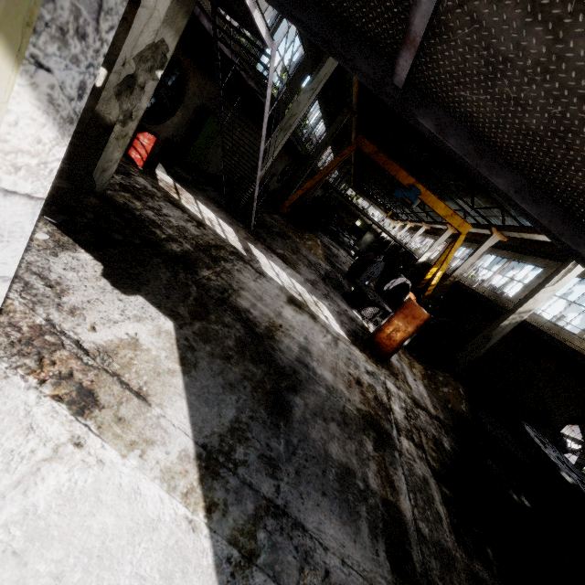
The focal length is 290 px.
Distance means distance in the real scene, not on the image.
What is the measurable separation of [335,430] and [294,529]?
6.50 ft

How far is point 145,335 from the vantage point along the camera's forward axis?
3.85 m

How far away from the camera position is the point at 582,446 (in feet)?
31.9

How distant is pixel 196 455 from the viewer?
304 cm

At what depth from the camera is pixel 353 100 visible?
55.9 feet

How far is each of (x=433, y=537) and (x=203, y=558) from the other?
12.5 ft

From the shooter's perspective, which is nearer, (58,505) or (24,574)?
(24,574)

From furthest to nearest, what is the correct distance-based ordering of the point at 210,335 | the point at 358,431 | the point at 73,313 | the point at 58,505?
the point at 358,431 > the point at 210,335 > the point at 73,313 > the point at 58,505

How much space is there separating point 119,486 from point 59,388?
1.05 m

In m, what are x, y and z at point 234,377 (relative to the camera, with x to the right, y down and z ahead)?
(-0.86, 1.26, 4.32)

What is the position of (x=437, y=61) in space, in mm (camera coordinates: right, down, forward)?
(1060, -1689, 2141)

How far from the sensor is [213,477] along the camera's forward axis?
297 centimetres

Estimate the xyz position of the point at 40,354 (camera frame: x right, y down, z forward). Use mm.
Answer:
(-2426, 594, 2818)

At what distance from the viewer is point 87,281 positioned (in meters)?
3.93

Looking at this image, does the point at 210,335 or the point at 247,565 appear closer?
the point at 247,565

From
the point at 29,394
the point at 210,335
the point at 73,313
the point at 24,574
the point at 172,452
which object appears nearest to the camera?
the point at 24,574

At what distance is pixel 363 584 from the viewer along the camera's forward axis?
3.12 m

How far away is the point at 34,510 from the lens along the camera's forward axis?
6.56 ft

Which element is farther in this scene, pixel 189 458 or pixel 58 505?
pixel 189 458

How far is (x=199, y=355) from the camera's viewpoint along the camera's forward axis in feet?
13.9

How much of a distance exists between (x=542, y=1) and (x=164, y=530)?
4022mm

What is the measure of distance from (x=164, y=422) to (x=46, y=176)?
8.93 ft

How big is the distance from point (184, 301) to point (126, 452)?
2.71 m
